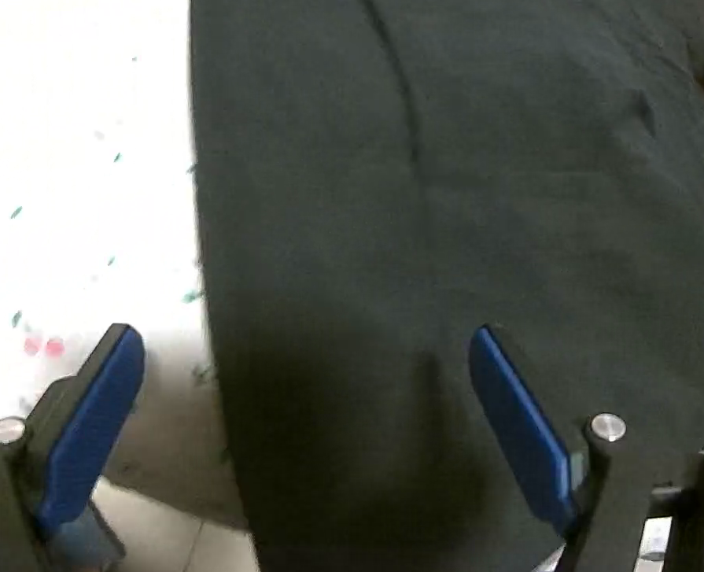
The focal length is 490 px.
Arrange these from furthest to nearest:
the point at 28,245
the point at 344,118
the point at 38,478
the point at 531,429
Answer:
1. the point at 344,118
2. the point at 28,245
3. the point at 531,429
4. the point at 38,478

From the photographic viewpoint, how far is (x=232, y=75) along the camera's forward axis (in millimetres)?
154

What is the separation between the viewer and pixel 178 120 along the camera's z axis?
15.3 centimetres

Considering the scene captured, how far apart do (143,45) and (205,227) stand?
0.251 feet

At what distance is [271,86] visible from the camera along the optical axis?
0.160 m

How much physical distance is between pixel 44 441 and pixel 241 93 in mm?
130

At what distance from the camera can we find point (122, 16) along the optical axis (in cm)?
14.8

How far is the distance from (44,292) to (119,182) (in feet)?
0.145

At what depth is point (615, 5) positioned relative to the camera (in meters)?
0.361

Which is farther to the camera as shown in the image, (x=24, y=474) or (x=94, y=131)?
(x=94, y=131)

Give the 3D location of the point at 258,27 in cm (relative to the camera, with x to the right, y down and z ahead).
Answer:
(-3.4, -9.7, 16.1)

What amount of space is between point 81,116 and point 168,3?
60 mm

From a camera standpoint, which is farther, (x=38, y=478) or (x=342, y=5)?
(x=342, y=5)

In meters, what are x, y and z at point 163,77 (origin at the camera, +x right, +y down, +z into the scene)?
(-0.068, -0.074, 0.152)

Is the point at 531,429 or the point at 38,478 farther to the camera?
the point at 531,429

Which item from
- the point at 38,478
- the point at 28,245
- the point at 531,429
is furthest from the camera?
the point at 28,245

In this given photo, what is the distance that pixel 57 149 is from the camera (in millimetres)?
134

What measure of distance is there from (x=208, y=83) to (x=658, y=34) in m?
0.492

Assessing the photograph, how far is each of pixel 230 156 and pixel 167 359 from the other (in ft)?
0.227

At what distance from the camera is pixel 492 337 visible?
0.109m

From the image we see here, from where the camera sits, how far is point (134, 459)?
135mm

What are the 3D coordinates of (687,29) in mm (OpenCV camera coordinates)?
(423, -285, 423)

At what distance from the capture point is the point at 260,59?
0.523 ft
